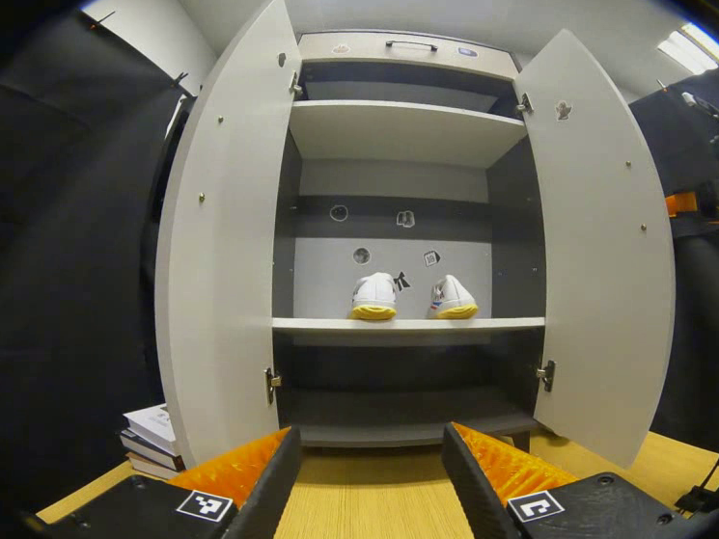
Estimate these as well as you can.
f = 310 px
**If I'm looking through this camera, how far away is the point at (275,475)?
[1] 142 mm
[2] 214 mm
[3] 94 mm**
3

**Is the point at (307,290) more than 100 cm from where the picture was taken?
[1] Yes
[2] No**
2

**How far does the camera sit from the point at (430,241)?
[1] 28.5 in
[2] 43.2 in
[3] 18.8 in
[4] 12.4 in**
1

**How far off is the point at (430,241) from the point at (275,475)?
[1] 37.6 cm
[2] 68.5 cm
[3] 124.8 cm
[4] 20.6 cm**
2

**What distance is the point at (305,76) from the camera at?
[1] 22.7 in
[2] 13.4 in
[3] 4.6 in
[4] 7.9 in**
1

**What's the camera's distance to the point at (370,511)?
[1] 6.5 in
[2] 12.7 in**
2

